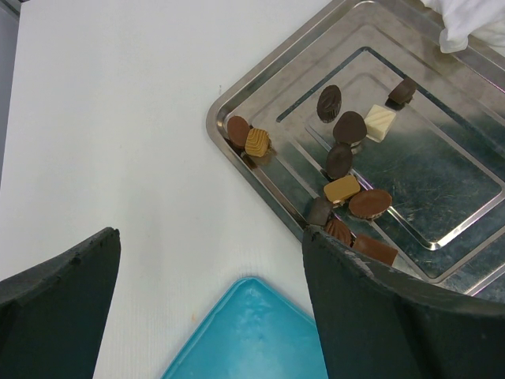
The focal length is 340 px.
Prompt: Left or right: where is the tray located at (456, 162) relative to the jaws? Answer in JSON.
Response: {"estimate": "right"}

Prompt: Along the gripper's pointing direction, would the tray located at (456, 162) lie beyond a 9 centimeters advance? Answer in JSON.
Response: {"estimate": true}

